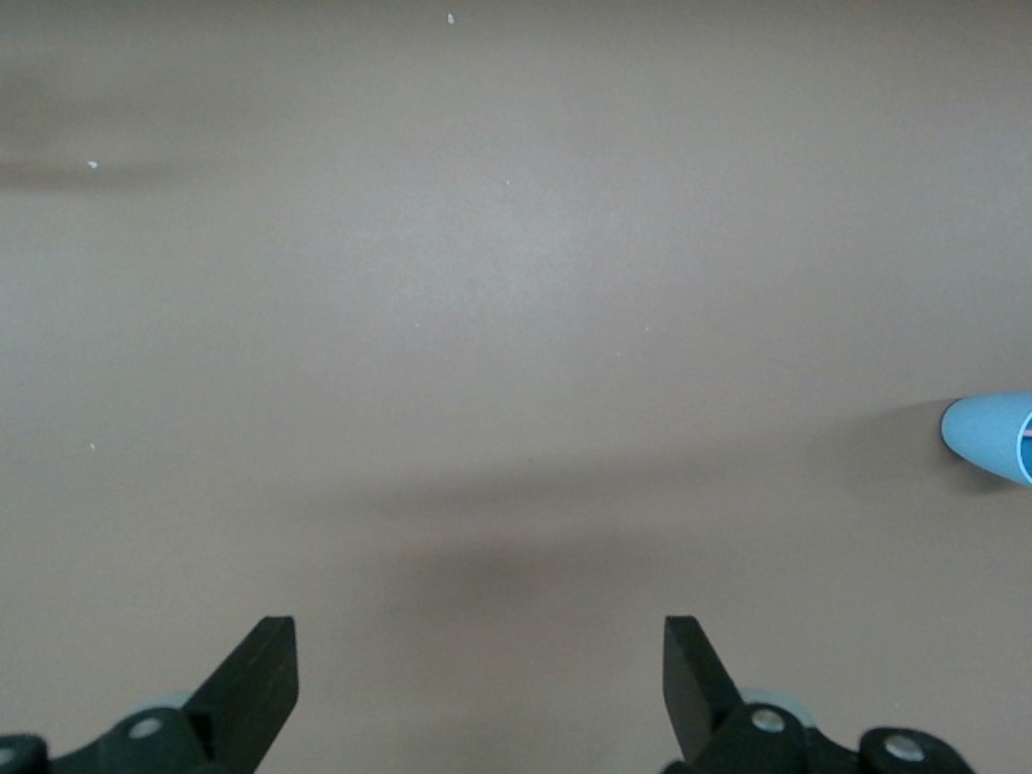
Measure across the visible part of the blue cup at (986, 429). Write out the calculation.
Actual size ~ 6.9 cm
Opposite edges: (986, 394), (986, 470)
Size in the image = 470 - 394 = 76 px
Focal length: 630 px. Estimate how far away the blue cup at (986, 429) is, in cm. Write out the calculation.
Distance = focal length * actual size / size in the image = 630 * 6.9 / 76 = 57.2 cm
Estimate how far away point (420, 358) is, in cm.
56.5
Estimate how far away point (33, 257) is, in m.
0.550
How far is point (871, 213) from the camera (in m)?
0.556
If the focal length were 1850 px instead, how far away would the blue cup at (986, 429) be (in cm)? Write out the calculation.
Distance = focal length * actual size / size in the image = 1850 * 6.9 / 76 = 168.0 cm
